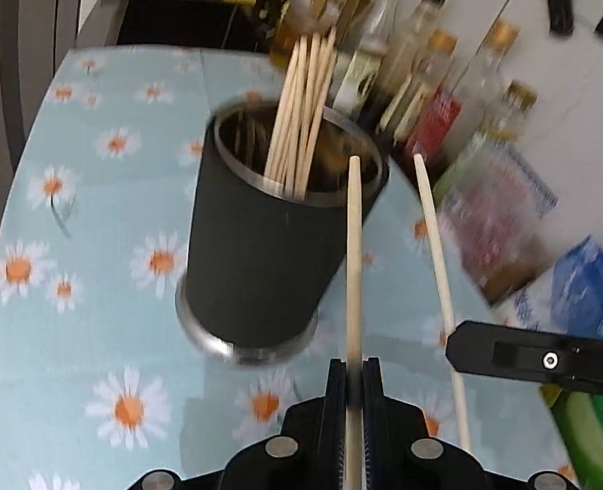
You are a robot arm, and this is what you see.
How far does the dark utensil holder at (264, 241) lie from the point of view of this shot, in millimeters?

205 mm

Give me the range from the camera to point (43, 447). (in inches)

7.9 in

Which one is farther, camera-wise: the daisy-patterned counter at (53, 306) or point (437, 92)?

Point (437, 92)

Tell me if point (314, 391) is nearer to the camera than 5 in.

No

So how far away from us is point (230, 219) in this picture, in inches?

8.1 in

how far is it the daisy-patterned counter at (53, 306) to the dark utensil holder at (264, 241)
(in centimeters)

19.9 cm

